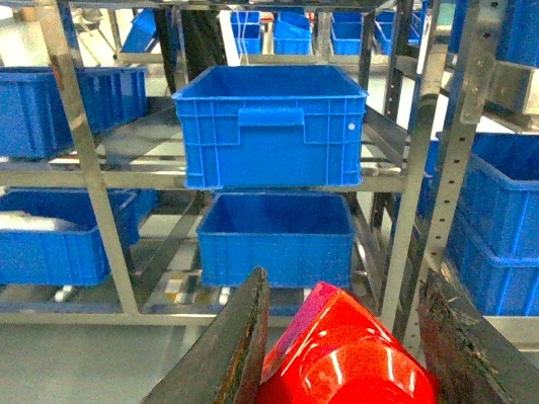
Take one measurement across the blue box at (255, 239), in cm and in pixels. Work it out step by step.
Physical size ≈ 40.7 cm
Edges: (199, 239), (353, 239)
Apparent size = 353 − 199 = 154 px
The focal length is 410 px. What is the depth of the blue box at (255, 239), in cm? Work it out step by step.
Depth = focal length × physical size / apparent size = 410 × 40.7 / 154 = 108.4 cm
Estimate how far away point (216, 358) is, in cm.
6.7
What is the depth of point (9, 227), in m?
1.076
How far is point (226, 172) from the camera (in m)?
0.708
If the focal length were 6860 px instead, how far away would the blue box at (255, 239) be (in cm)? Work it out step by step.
Depth = focal length × physical size / apparent size = 6860 × 40.7 / 154 = 1813.0 cm
